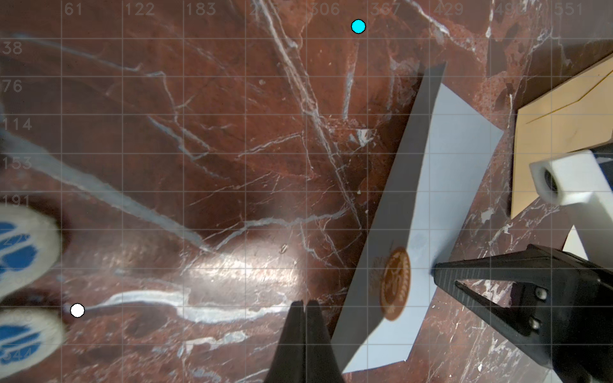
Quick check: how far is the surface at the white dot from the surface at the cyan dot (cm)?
18 cm
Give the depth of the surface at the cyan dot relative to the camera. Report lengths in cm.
11 cm
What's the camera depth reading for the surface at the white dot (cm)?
9 cm
